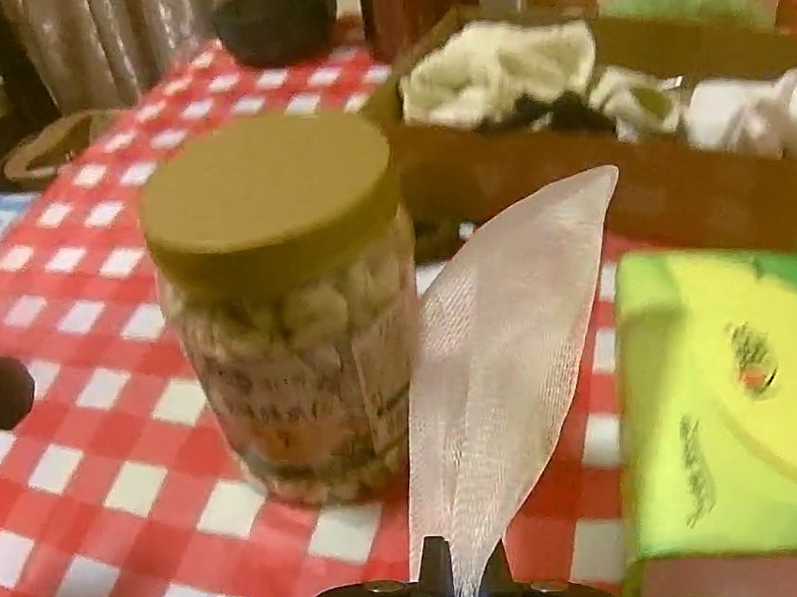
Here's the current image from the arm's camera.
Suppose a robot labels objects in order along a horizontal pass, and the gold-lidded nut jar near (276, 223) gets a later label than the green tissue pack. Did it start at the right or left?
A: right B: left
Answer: A: right
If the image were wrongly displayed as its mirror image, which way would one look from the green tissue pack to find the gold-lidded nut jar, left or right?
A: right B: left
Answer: A: right
